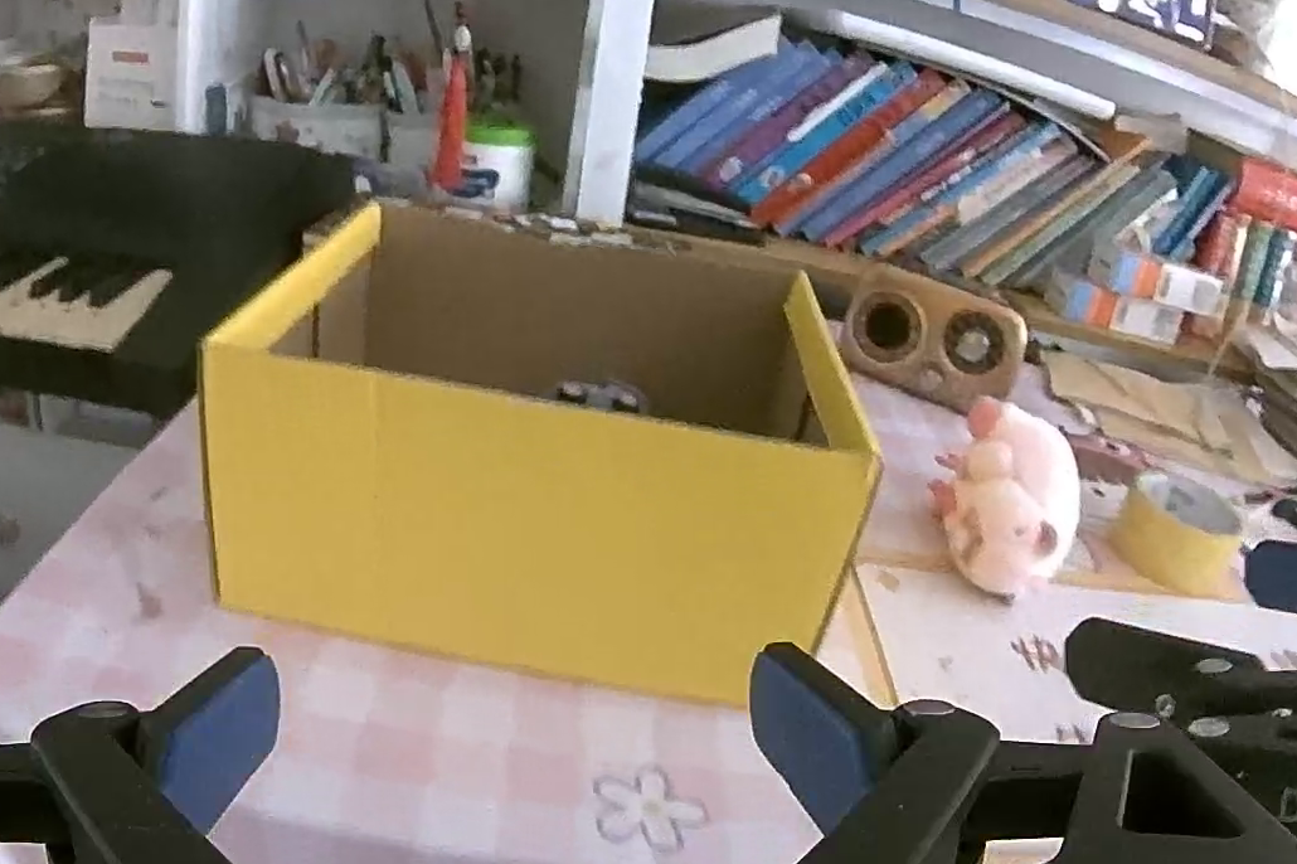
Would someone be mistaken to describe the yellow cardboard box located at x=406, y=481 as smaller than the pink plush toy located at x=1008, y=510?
Yes.
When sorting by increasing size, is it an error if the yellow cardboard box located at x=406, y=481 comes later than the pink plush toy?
No.
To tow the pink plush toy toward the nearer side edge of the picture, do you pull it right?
Yes.
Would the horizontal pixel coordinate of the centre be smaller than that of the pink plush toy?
Yes.
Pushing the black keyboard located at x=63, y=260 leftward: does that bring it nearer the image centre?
No.
